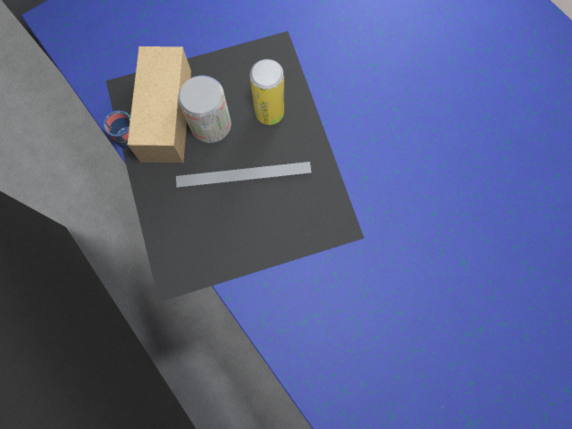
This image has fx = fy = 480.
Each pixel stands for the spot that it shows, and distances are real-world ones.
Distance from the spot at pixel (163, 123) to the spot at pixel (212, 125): 8.0 cm
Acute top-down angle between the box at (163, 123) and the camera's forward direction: 2°
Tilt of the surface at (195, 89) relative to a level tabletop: 0°
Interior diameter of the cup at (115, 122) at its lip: 4.2 cm
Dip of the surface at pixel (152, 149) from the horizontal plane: 89°
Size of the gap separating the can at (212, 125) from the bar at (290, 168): 5.6 cm
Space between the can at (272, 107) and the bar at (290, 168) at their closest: 7.9 cm
